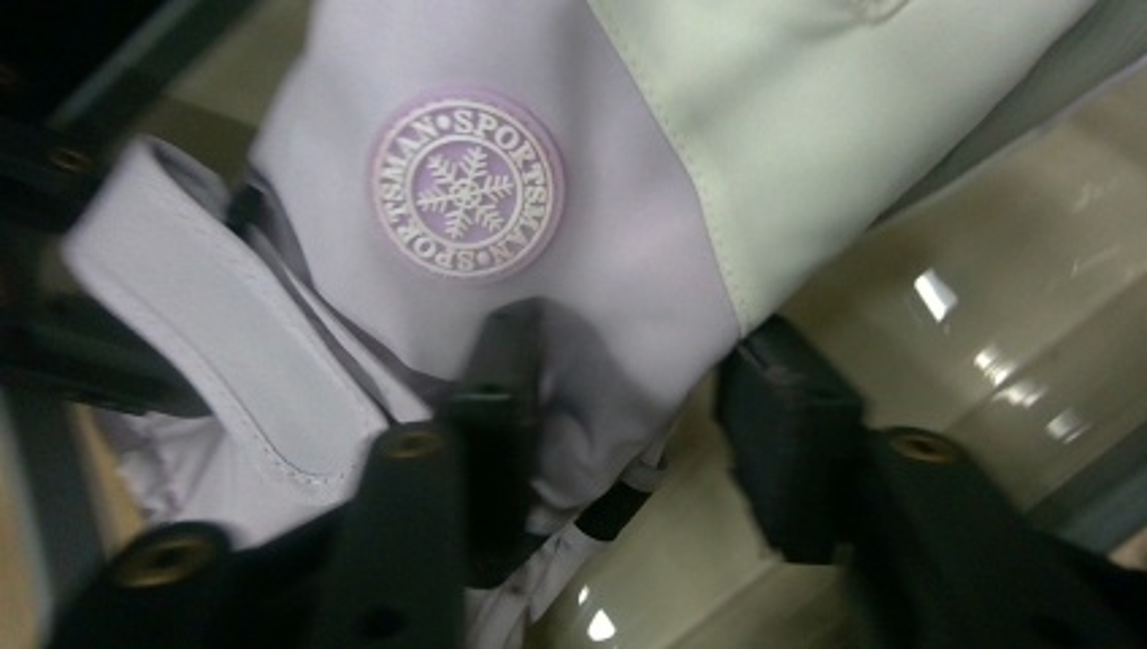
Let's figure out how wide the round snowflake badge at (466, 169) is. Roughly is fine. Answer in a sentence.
The true width of the round snowflake badge at (466, 169) is 3 cm.
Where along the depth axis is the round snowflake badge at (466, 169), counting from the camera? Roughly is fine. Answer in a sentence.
From the lens, the round snowflake badge at (466, 169) is about 8 cm away.
